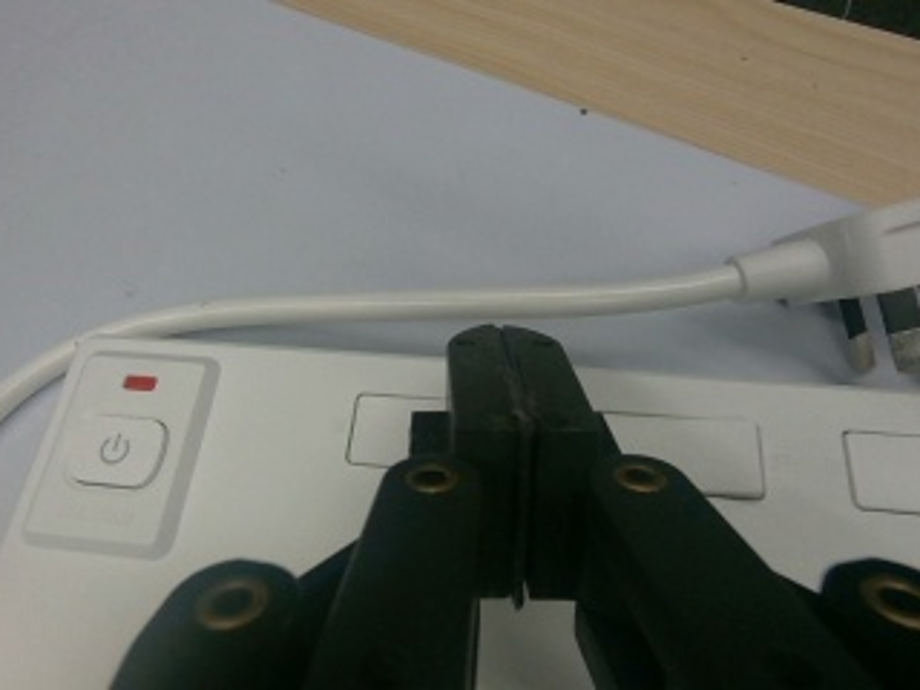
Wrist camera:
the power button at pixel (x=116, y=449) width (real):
0.013 m
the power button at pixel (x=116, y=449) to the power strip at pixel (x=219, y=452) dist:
0.020 m
